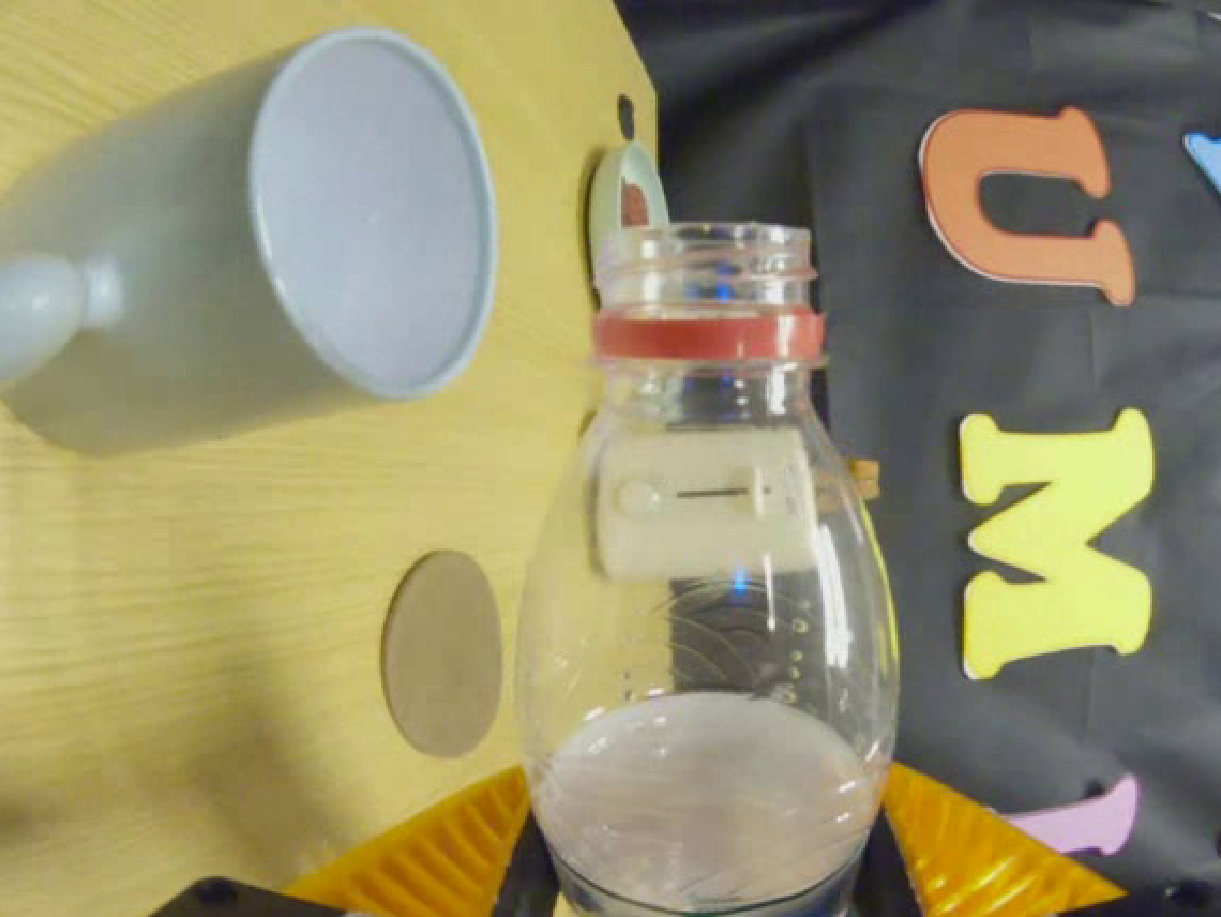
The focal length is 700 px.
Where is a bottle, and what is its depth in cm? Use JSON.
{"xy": [707, 598], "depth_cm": 9.2}
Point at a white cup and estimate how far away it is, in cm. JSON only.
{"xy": [230, 277], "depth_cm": 9.1}
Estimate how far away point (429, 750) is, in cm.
26.5
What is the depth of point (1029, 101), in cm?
81.0
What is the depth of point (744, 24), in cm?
81.8
